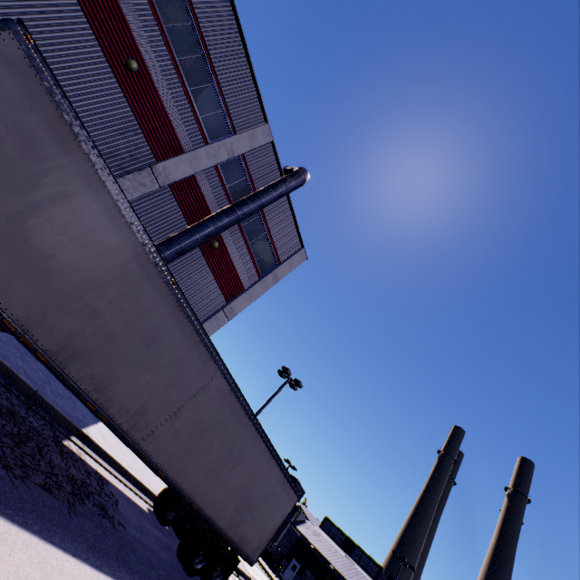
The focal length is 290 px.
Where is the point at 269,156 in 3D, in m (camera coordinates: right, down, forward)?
(-1.22, -7.97, 17.30)

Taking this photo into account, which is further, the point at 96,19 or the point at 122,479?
the point at 96,19

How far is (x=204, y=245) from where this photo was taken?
15.4 meters

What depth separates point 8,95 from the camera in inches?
177

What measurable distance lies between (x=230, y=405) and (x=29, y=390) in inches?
206

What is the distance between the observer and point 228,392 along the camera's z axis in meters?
8.42

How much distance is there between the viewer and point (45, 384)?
891 centimetres

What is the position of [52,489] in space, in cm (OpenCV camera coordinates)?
(-443, 372, 539)

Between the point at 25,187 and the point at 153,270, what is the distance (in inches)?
97.0

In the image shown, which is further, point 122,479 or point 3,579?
point 122,479

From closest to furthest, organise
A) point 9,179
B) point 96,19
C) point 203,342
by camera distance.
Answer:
1. point 9,179
2. point 203,342
3. point 96,19

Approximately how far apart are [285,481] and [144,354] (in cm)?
794

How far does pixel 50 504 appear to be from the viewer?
16.4 feet

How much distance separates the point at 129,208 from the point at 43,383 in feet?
22.3

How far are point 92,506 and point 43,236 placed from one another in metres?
5.83

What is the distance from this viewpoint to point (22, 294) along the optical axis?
498 centimetres

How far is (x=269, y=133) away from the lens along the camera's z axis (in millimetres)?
16734

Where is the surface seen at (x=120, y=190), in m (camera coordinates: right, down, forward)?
(-3.38, -1.97, 5.77)

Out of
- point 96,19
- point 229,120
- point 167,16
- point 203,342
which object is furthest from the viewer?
point 229,120

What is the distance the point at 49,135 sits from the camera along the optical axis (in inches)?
193

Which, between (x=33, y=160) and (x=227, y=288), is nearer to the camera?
(x=33, y=160)

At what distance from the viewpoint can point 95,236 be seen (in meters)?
5.57

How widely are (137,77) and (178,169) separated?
3.68 meters
